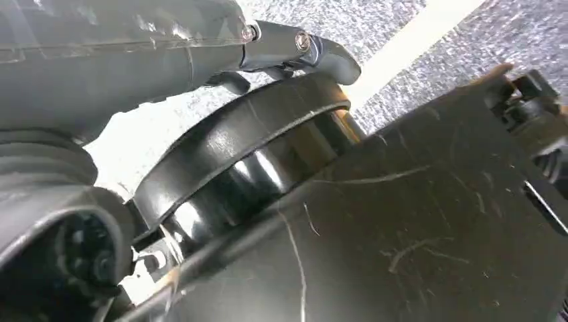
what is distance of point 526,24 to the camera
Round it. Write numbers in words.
Twelve inches.
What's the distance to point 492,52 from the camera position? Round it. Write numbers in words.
Twelve inches.
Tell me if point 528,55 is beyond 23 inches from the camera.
Nope.
